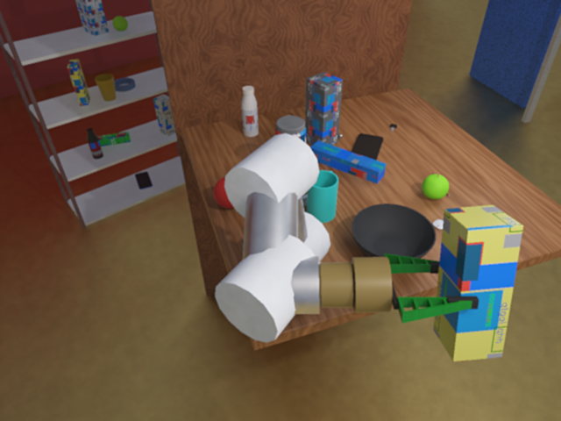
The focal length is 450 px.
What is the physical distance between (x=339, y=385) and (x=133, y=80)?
1689 mm

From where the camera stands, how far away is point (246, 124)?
1.270 meters

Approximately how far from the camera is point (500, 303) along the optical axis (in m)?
0.592

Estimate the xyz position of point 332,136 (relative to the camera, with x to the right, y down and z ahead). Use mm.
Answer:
(142, -202, 1233)

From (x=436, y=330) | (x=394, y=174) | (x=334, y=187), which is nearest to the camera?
(x=436, y=330)

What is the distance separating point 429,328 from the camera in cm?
181.6

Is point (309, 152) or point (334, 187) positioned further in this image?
point (334, 187)

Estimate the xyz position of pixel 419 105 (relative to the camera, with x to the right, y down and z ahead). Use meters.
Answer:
(0.437, -0.329, 1.422)

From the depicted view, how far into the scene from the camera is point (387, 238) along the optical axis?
963mm

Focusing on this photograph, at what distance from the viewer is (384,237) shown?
0.965m

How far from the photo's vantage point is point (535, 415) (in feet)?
5.066

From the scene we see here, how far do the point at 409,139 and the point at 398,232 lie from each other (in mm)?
403

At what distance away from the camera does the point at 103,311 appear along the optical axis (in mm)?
1903

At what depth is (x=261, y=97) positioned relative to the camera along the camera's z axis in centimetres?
145.6

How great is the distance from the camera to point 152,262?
2.115 m

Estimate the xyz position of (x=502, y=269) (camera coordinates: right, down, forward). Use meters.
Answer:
(0.281, 0.075, 0.573)

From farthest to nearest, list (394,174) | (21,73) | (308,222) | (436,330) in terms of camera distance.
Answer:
(21,73) > (394,174) > (308,222) > (436,330)

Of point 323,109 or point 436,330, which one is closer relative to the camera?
point 436,330

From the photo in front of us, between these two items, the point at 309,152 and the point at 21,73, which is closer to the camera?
the point at 309,152

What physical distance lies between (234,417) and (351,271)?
1.161 m

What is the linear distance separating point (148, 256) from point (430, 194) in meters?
1.494

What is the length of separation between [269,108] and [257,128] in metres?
0.225

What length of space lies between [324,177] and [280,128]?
0.510 feet
